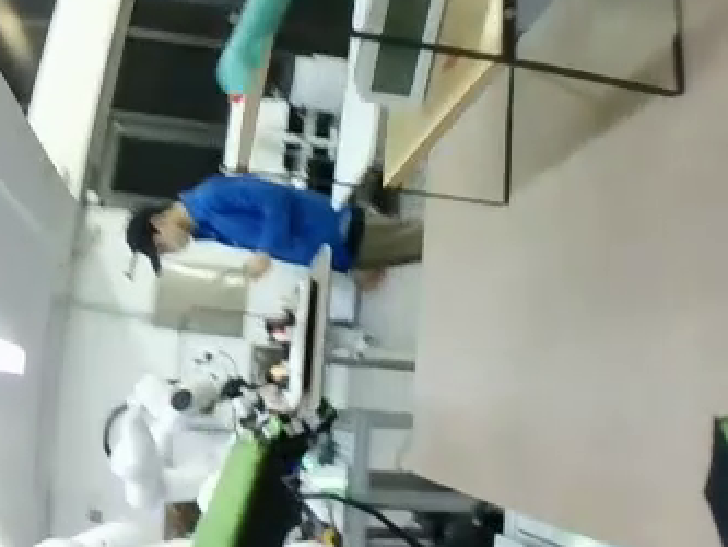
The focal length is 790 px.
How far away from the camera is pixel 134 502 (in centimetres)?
236.2

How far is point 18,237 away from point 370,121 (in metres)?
3.514

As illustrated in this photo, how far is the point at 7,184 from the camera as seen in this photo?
4479 mm

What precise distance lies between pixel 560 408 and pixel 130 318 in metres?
6.037

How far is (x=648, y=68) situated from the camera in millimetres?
646

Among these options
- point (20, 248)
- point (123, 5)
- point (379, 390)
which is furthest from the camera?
point (123, 5)

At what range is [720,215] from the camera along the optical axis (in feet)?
1.729

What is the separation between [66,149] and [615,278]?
629.4 centimetres

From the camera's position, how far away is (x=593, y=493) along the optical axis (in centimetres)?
67.8

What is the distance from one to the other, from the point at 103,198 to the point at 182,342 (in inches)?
57.83

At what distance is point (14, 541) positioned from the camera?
194.79 inches

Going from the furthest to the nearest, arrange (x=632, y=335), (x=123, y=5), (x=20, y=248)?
1. (x=123, y=5)
2. (x=20, y=248)
3. (x=632, y=335)

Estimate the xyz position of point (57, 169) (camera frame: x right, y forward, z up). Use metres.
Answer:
(-2.442, 5.877, 0.787)

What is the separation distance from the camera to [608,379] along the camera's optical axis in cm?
67.8

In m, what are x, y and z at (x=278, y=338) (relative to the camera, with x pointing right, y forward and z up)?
(-0.330, 3.007, -0.249)

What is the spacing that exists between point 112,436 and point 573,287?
1897mm

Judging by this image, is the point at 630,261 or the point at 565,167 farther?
the point at 565,167

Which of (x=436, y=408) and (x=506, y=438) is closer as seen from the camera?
(x=506, y=438)

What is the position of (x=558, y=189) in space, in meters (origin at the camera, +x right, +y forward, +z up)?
(0.210, 0.827, 0.091)

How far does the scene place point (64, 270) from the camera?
628.0cm

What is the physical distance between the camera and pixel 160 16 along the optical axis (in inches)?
269.51

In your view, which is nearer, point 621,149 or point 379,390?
point 621,149

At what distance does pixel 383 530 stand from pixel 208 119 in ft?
16.653
